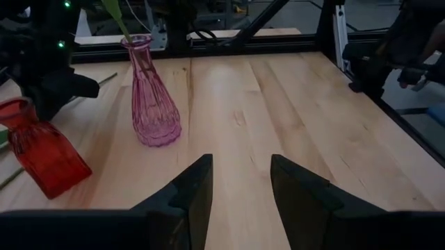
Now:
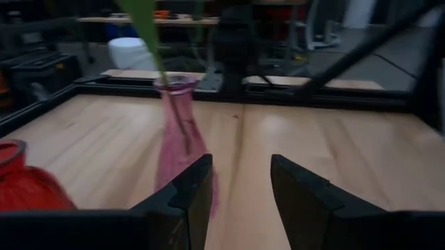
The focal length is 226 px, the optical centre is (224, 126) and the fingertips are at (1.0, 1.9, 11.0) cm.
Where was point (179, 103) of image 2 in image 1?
[141, 57]
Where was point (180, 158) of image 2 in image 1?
[150, 101]
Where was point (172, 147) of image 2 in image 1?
[142, 91]
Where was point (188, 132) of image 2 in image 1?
[152, 80]
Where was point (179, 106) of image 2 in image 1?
[141, 60]
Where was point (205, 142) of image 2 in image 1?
[166, 87]
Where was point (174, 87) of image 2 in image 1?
[136, 43]
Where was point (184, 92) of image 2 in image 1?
[144, 47]
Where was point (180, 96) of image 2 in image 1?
[141, 51]
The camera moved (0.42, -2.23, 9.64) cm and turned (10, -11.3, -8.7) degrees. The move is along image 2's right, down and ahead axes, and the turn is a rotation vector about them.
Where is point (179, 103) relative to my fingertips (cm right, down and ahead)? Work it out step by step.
Same point in image 1: (141, 57)
Lens distortion: small
Corrected for the turn = (141, 57) rotated by (-10, 11.3, 8.7) degrees = (198, 93)
Parallax in x = 198 - 179 = 19 px
Pixels from centre = 198 - 224 = -26 px
Depth = (focal length * move right - pixels from centre * move ahead) / parallax = (226 * 0.42 - (-26) * 9.64) / 19 = (94.92 - (-250.64)) / 19 = 345.56 / 19 = 18.2 cm
Right of the camera = (x - centre x) * depth / focal length = (179 - 224) * 18.2 / 226 = -3.6 cm
Down from the camera = (y - centre y) * depth / focal length = (103 - 126) * 18.2 / 226 = -1.9 cm
From the fingertips = (right, down, depth) - fingertips = (-3.6, -1.9, 18.2) - (1.0, 1.9, 11.0) = (-4.6, -3.8, 7.2) cm
Between the fingers? no
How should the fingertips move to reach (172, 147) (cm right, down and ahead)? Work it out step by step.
Same point in image 1: (142, 91)
Lens distortion: small
Corrected for the turn = (142, 91) rotated by (-10, 11.3, 8.7) degrees = (193, 123)
Parallax in y = 123 - 147 = -24 px
Pixels from centre = 123 - 126 = -3 px
Depth = (focal length * move down - pixels from centre * move ahead) / parallax = (226 * (-2.23) - (-3) * 9.64) / (-24) = (-503.98 - (-28.92)) / (-24) = -475.06 / (-24) = 19.8 cm
Right of the camera = (x - centre x) * depth / focal length = (172 - 224) * 19.8 / 226 = -4.6 cm
Down from the camera = (y - centre y) * depth / focal length = (147 - 126) * 19.8 / 226 = 1.8 cm
From the fingertips = (right, down, depth) - fingertips = (-4.6, 1.8, 19.8) - (1.0, 1.9, 11.0) = (-5.6, -0.1, 8.8) cm
Between the fingers? no
